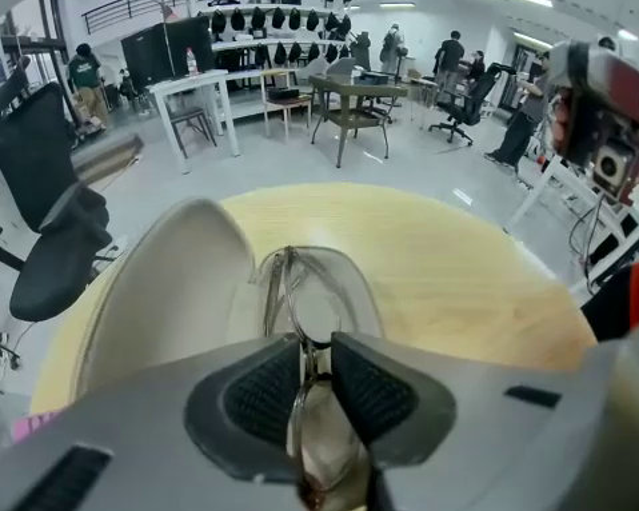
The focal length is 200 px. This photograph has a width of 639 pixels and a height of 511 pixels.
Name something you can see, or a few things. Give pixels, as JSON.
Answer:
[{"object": "folded clear-framed glasses", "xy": [314, 296]}]

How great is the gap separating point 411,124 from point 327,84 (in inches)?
74.71

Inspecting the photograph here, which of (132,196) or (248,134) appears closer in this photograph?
(132,196)

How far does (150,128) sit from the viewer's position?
6.696 ft

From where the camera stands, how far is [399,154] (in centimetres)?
183.7

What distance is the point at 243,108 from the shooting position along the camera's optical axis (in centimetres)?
215.5

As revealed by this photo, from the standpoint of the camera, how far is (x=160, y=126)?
6.928 ft

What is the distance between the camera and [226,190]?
1.438 metres

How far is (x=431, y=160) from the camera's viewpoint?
70.54 inches

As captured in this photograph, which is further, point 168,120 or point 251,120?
point 251,120

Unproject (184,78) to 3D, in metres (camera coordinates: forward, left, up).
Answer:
(1.036, 1.077, 1.382)

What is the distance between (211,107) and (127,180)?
4.508 ft

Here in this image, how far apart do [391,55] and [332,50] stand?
2914 mm

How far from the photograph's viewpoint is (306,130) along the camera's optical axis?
210.1cm

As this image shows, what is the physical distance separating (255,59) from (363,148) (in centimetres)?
182.9

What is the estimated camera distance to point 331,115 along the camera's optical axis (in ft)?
4.874

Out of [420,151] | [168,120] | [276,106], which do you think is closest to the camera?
[168,120]

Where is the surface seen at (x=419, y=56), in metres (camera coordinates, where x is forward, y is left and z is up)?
(3.382, -2.654, 4.986)
